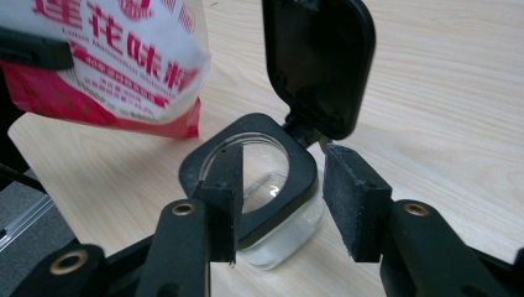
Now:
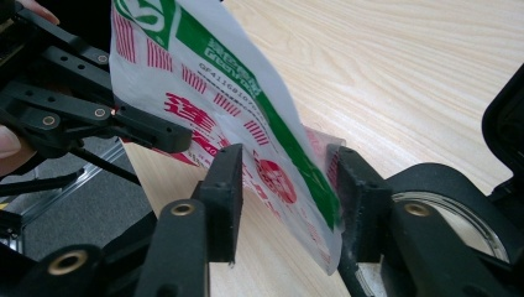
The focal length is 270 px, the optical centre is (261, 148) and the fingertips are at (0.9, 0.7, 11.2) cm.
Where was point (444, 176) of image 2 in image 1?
[257, 119]
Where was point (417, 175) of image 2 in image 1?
[240, 122]
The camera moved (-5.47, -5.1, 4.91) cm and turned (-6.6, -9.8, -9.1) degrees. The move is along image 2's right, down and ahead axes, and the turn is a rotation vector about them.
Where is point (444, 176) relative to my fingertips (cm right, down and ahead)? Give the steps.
In image 1: (257, 119)
Lens distortion: small
Corrected for the turn = (257, 119) rotated by (6.6, 9.8, 9.1) degrees = (311, 90)
Disparity in x = 311 - 444 = -133 px
Pixels from centre = 311 - 261 = 50 px
Depth = (focal length * move right - pixels from centre * move ahead) / disparity = (270 * (-5.47) - 50 * 4.91) / (-133) = (-1476.9 - 245.5) / (-133) = -1722.4 / (-133) = 13.0 cm
Right of the camera = (x - centre x) * depth / focal length = (444 - 261) * 13.0 / 270 = 8.8 cm
Down from the camera = (y - centre y) * depth / focal length = (176 - 148) * 13.0 / 270 = 1.3 cm
From the fingertips = (right, down, depth) - fingertips = (8.8, 1.3, 13.0) - (0.9, 0.7, 11.2) = (7.9, 0.6, 1.8) cm
Between the fingers? no
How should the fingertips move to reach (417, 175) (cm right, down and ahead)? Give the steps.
In image 1: (240, 122)
Lens distortion: small
Corrected for the turn = (240, 122) rotated by (6.6, 9.8, 9.1) degrees = (293, 91)
Disparity in x = 293 - 417 = -124 px
Pixels from centre = 293 - 261 = 32 px
Depth = (focal length * move right - pixels from centre * move ahead) / disparity = (270 * (-5.47) - 32 * 4.91) / (-124) = (-1476.9 - 157.12) / (-124) = -1634.02 / (-124) = 13.2 cm
Right of the camera = (x - centre x) * depth / focal length = (417 - 261) * 13.2 / 270 = 7.6 cm
Down from the camera = (y - centre y) * depth / focal length = (175 - 148) * 13.2 / 270 = 1.3 cm
From the fingertips = (right, down, depth) - fingertips = (7.6, 1.3, 13.2) - (0.9, 0.7, 11.2) = (6.7, 0.6, 2.0) cm
Between the fingers? no
